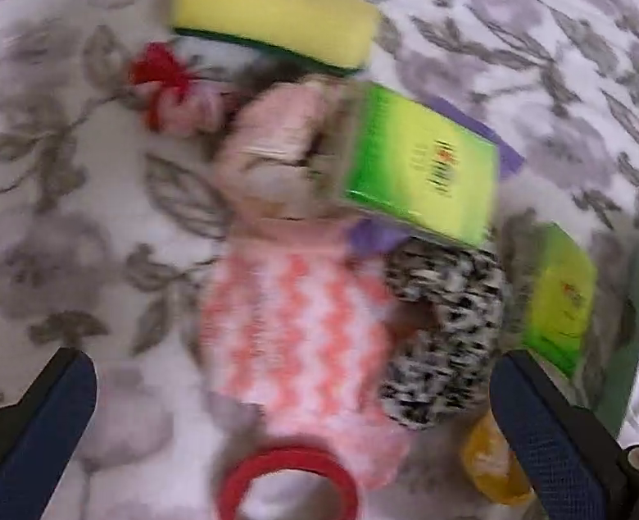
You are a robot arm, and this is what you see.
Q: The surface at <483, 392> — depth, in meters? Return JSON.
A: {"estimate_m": 0.203}
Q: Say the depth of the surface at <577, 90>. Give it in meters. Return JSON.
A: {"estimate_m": 0.285}
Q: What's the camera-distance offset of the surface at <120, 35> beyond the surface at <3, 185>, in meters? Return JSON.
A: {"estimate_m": 0.032}
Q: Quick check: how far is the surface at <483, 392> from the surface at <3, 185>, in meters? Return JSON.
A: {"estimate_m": 0.243}
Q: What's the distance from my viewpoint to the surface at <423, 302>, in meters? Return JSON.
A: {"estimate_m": 0.210}
